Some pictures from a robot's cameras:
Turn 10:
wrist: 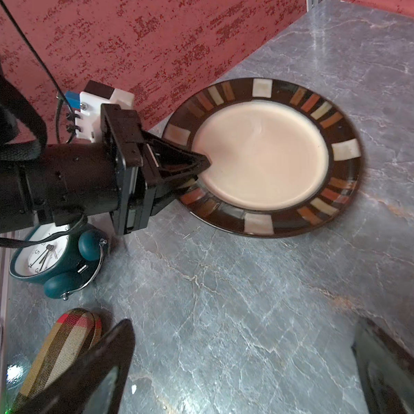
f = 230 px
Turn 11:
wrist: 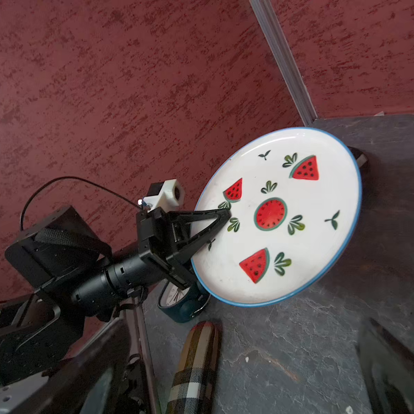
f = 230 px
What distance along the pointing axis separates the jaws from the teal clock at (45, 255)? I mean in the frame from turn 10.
About 16.8 cm along the axis.
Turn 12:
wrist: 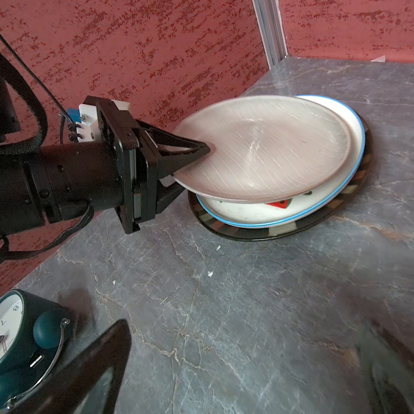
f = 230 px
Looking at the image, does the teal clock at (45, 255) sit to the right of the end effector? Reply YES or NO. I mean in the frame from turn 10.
NO.
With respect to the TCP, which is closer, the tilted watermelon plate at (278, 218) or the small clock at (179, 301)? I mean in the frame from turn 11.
I'd say the tilted watermelon plate.
